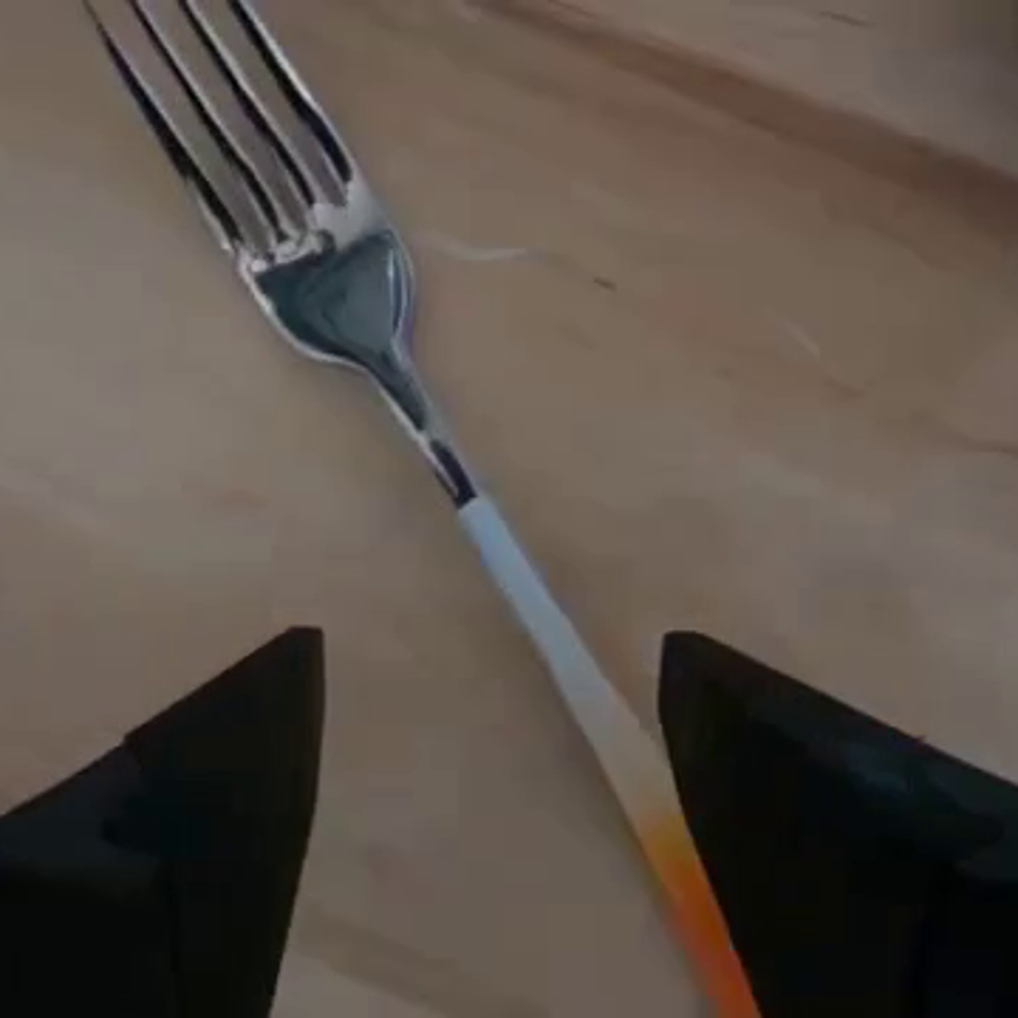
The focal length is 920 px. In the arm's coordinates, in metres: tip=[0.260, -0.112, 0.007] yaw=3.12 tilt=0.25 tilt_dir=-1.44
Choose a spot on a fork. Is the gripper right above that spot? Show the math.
Fork: at (354, 298)
Where the gripper would land: (497, 634)
Gap right in the picture: about -0.020 m
Gap up in the picture: about 0.048 m
Picture right, in the arm's axes = (cos(yaw), sin(yaw)) = (cos(3.12), sin(3.12)) = (-1.000, 0.022)
Picture up, in the arm's axes = (-sin(yaw), cos(yaw)) = (-0.022, -1.000)
Move = gap right * picture right + gap up * picture up = -0.020 * (-1.000, 0.022) + 0.048 * (-0.022, -1.000) = (0.019, -0.048) m
Goal = tip + move = (0.260, -0.112) + (0.019, -0.048) = (0.279, -0.160) m
Distance to move = sqrt(0.019^2 + (-0.048)^2) = 0.052 m
Lined up (within 0.02 m)? 0.052 >= 0.02, so no
